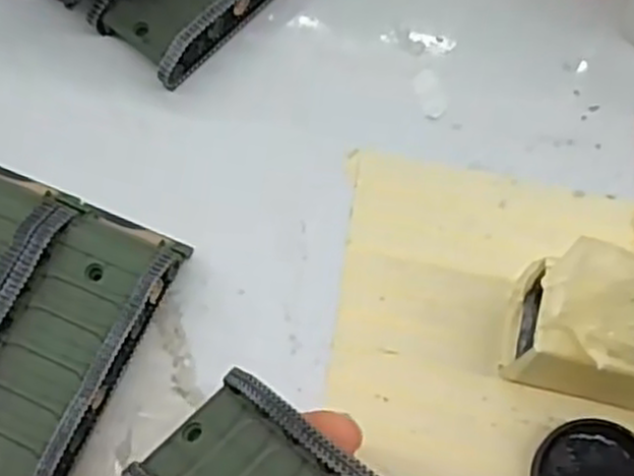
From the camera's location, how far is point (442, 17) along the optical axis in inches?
12.19

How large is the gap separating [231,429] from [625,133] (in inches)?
7.00

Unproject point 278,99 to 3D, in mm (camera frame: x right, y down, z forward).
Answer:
(-14, -51, 294)

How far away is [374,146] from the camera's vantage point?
0.28m

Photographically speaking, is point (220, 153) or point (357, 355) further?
point (220, 153)

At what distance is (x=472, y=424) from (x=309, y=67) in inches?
5.60

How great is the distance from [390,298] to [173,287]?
2.83 inches

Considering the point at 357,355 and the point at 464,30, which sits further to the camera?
the point at 464,30

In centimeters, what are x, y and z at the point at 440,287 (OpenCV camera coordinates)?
(4.0, 1.6, 26.3)

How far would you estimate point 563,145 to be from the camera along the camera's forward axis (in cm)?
28.7

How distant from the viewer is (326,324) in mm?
257

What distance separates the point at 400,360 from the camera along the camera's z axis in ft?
0.83

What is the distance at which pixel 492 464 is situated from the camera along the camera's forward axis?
0.24m

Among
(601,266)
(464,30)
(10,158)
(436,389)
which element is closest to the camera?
(601,266)

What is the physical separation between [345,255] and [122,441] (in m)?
0.10

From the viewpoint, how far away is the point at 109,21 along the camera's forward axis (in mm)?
295

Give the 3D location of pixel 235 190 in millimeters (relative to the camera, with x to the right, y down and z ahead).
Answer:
(-29, -16, 277)

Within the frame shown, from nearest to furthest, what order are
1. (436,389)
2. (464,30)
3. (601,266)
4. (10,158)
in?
(601,266)
(436,389)
(10,158)
(464,30)

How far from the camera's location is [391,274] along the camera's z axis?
264mm

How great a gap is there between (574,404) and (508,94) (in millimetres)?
114

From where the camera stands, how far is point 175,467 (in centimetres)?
20.2

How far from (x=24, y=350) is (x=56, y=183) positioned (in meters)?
0.07

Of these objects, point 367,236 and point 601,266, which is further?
point 367,236
